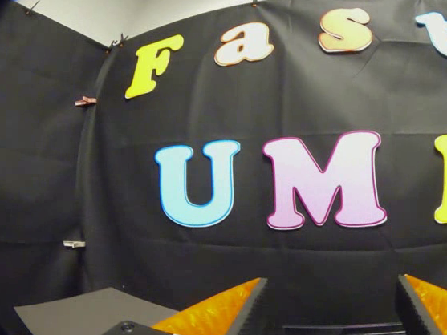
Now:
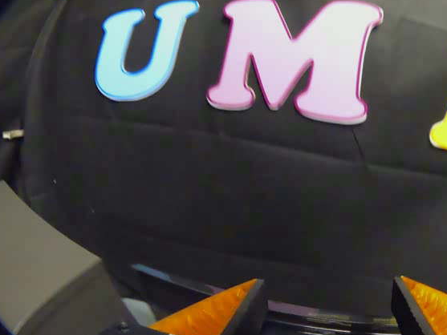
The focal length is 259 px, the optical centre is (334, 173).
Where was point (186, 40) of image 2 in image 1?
[238, 177]
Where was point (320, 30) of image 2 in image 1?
[339, 161]
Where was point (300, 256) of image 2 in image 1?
[363, 325]
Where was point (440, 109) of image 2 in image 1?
[437, 196]
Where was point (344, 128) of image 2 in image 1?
[373, 229]
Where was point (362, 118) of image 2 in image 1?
[384, 219]
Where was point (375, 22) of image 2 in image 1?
[377, 145]
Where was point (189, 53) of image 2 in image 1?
[243, 187]
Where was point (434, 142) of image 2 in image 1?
[439, 221]
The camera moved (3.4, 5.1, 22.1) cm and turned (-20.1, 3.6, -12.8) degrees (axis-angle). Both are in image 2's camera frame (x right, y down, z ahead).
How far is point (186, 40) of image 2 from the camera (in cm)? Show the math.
Match in image 1: (238, 177)
Lens distortion: too large to triangulate
Depth ≈ 48.1 cm
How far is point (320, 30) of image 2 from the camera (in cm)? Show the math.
Match in image 1: (339, 161)
Lens distortion: too large to triangulate
Depth ≈ 48.5 cm
